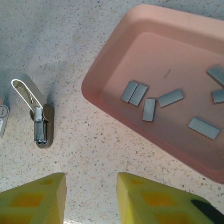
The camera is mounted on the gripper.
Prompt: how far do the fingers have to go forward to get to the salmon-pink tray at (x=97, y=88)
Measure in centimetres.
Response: Approx. 16.7 cm

